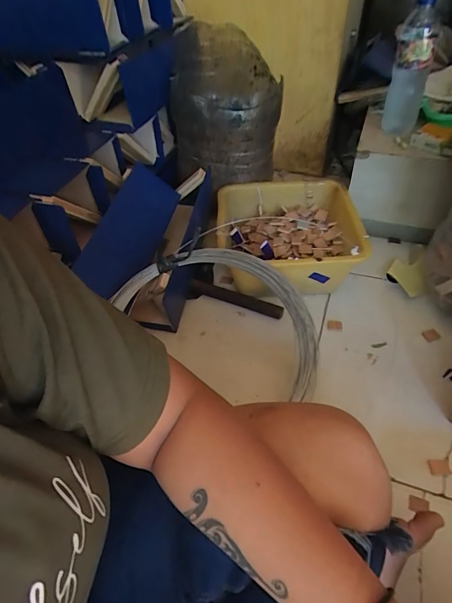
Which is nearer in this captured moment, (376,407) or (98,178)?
(376,407)

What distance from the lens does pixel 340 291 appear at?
743mm

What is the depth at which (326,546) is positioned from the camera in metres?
0.229

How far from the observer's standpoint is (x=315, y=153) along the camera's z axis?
98.6cm

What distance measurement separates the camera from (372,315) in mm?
692

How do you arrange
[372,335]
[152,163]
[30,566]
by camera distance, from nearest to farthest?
[30,566], [372,335], [152,163]

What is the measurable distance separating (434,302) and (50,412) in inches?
26.20

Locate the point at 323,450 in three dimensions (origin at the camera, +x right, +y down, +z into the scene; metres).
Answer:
(0.085, 0.131, 0.317)

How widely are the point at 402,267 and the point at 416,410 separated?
0.295 meters

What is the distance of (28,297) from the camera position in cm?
18.4

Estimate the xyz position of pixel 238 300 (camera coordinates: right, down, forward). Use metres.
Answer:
(0.025, -0.001, 0.721)

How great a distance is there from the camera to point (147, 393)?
0.804ft

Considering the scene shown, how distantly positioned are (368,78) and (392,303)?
0.565m

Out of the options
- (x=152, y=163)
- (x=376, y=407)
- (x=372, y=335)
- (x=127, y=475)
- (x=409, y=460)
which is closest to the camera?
(x=127, y=475)

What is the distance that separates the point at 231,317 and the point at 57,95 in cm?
54.4

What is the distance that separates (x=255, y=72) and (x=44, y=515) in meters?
0.889

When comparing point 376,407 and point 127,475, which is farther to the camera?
point 376,407

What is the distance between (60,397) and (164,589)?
22.0 cm

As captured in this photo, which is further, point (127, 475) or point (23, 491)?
point (127, 475)

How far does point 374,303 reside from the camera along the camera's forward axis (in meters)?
0.715

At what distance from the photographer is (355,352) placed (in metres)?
0.633

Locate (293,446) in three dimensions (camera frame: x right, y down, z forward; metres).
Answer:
(0.060, 0.128, 0.319)

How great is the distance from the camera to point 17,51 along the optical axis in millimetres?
676
